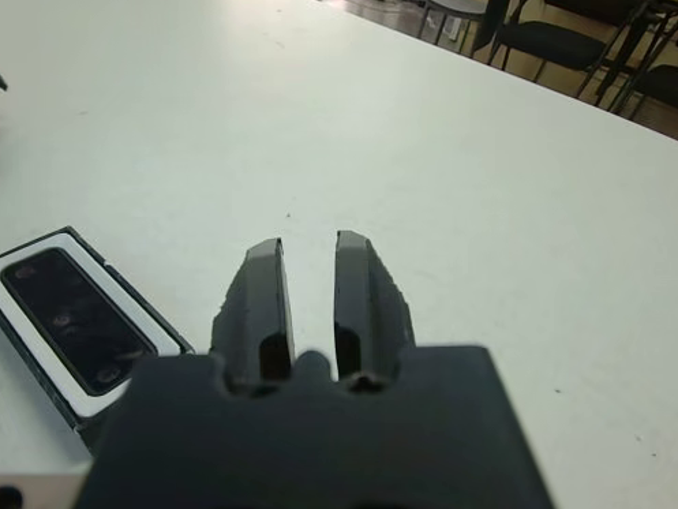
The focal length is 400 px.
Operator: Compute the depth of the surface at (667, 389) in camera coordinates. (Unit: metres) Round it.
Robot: 0.23 m
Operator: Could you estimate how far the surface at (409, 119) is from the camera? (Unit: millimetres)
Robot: 440 mm
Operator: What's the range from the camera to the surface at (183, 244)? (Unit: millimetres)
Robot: 244 mm
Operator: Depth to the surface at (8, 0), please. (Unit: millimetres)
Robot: 540 mm
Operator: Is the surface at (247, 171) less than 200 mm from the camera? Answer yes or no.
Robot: no
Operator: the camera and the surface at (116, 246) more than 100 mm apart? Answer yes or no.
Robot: yes
